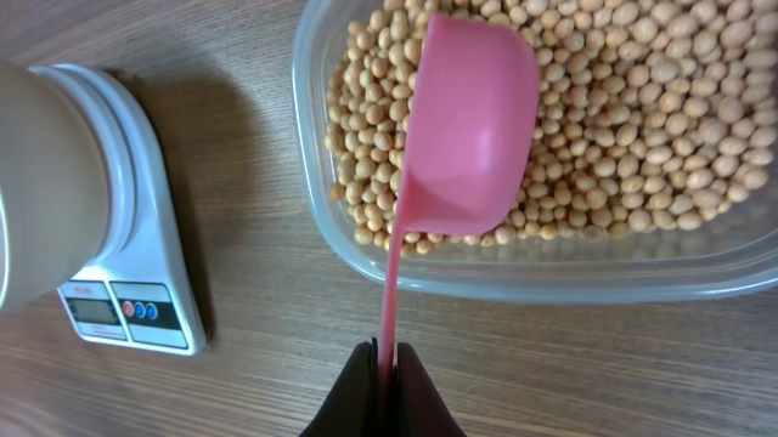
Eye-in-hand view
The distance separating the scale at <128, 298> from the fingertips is 29cm.
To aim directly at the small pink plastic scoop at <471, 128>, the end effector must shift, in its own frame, up.
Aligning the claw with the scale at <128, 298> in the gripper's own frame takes 20cm to the left and 11cm down.
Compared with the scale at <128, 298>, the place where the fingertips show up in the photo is lower.
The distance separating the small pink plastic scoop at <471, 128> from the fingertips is 7cm.
